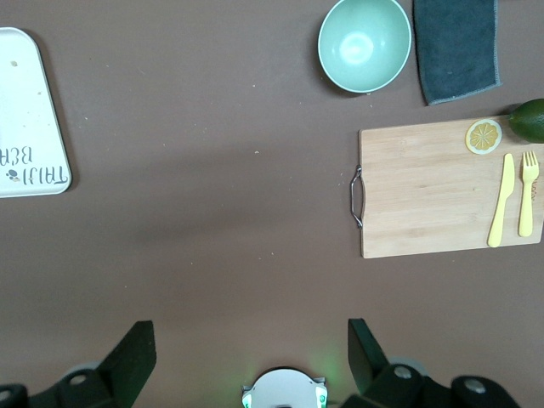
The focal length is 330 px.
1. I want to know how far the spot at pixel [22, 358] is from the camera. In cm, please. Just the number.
69.9
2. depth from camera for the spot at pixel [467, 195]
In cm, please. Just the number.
57.5
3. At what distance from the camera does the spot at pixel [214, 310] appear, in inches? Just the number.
26.0
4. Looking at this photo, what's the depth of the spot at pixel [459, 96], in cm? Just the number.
53.2
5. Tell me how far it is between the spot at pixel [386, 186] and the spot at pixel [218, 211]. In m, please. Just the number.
0.299
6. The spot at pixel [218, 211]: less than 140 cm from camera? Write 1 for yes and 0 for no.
1
